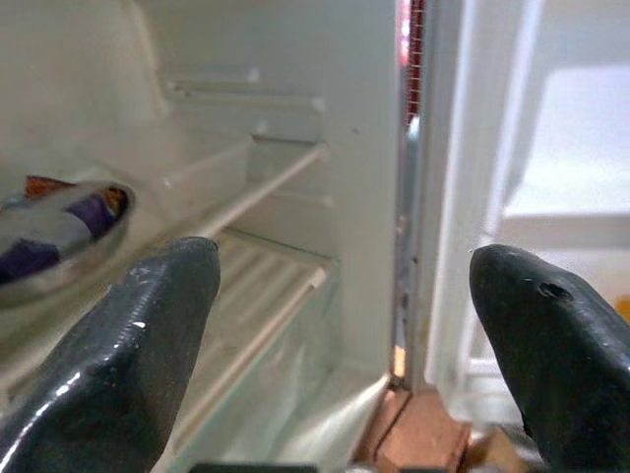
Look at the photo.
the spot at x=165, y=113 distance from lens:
22.3 inches
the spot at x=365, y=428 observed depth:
23.6 inches
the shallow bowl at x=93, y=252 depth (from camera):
11.3 inches
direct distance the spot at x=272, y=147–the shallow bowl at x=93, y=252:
11.5 inches
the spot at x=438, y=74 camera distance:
15.2 inches
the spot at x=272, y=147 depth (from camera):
20.8 inches
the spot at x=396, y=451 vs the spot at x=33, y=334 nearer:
the spot at x=33, y=334
